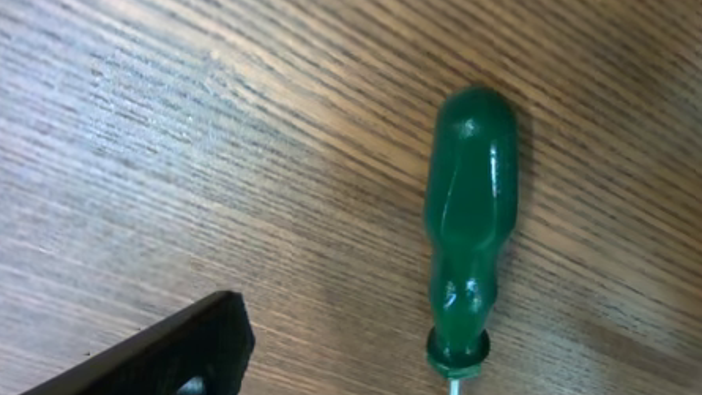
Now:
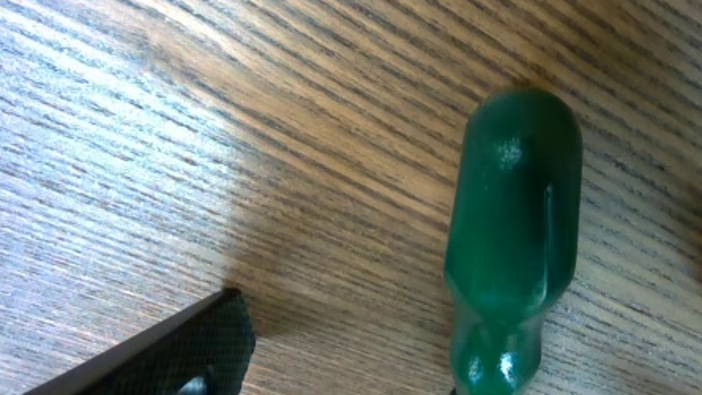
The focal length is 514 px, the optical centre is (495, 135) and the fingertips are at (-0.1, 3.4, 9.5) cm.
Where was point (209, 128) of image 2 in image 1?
[250, 119]
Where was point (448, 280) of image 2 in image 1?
[426, 227]
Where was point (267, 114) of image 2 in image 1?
[294, 108]
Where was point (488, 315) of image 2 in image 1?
[454, 249]
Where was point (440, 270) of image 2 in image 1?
[421, 228]
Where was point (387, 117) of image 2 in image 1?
[381, 110]
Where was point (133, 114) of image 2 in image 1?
[195, 109]
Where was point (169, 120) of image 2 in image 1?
[221, 113]
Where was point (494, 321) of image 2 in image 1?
[459, 254]
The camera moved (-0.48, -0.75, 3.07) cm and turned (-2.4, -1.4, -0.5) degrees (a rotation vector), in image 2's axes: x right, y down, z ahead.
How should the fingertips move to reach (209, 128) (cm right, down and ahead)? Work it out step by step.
Match in image 1: (250, 119)
Lens distortion: small
Corrected for the turn = (250, 119) rotated by (2.4, 1.4, 0.5) degrees = (265, 96)
Disparity in x = 265 - 209 = 56 px
Pixels from centre = 265 - 495 = -230 px
Depth = (focal length × move right - pixels from centre × move ahead) / disparity = (514 × (-0.48) - (-230) × 3.07) / 56 = (-246.72 - (-706.1)) / 56 = 459.38 / 56 = 8.2 cm
Right of the camera = (x - centre x) × depth / focal length = (209 - 495) × 8.2 / 514 = -4.6 cm
Down from the camera = (y - centre y) × depth / focal length = (128 - 135) × 8.2 / 514 = -0.1 cm
Offset = (right, down, depth) - fingertips = (-4.6, -0.1, 8.2) - (-0.1, 3.4, 9.5) = (-4.5, -3.5, -1.3) cm
If I closed now, would that point be between the fingertips? no
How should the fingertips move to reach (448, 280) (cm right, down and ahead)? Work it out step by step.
Match in image 1: (426, 227)
Lens distortion: small
Corrected for the turn = (426, 227) rotated by (2.4, 1.4, 0.5) degrees = (438, 204)
Disparity in y = 204 - 280 = -76 px
Pixels from centre = 204 - 135 = 69 px
Depth = (focal length × move down - pixels from centre × move ahead) / disparity = (514 × (-0.75) - 69 × 3.07) / (-76) = (-385.5 - 211.83) / (-76) = -597.33 / (-76) = 7.9 cm
Right of the camera = (x - centre x) × depth / focal length = (448 - 495) × 7.9 / 514 = -0.7 cm
Down from the camera = (y - centre y) × depth / focal length = (280 - 135) × 7.9 / 514 = 2.2 cm
Offset = (right, down, depth) - fingertips = (-0.7, 2.2, 7.9) - (-0.1, 3.4, 9.5) = (-0.6, -1.2, -1.6) cm
If I closed now, would that point be between the fingertips? maybe
